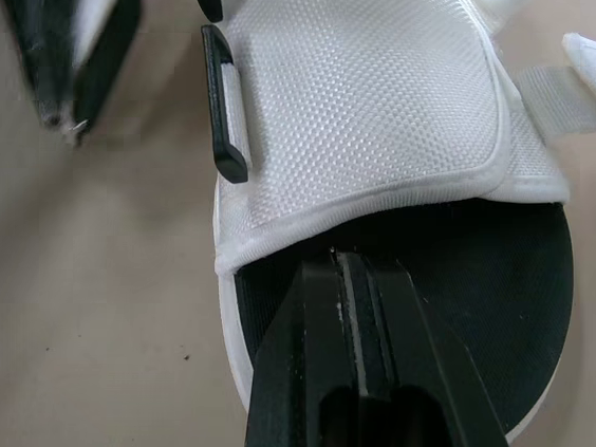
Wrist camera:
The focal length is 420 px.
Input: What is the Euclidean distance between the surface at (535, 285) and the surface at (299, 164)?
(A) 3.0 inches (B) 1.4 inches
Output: A
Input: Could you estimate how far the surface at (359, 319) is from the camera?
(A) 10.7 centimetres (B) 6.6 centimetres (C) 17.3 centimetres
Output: B
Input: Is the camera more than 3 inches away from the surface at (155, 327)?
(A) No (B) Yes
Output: B
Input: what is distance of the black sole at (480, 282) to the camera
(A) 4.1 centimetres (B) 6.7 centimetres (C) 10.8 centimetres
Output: C
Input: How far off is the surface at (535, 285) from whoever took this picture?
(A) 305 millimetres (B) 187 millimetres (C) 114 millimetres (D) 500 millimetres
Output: C
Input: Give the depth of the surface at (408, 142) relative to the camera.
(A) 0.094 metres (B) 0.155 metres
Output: A
